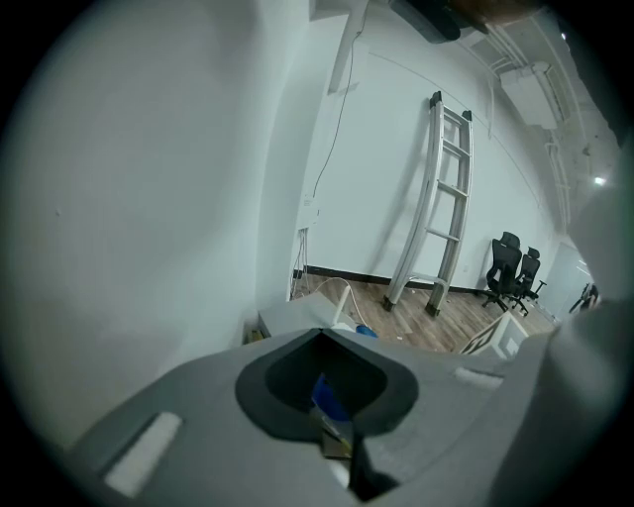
farther of the router at column 342, row 303 and the ladder at column 441, row 198: The ladder
pixel column 403, row 169 distance to camera: 1000 mm
distant one of pixel column 197, row 317, pixel column 321, row 180: Pixel column 321, row 180
pixel column 271, row 195 depth from viewpoint: 390 mm
depth at pixel column 289, row 189: 387 mm
point-to-point distance the ladder at column 441, row 198–pixel column 352, row 260: 1005 mm
pixel column 352, row 260 observed depth: 1268 mm
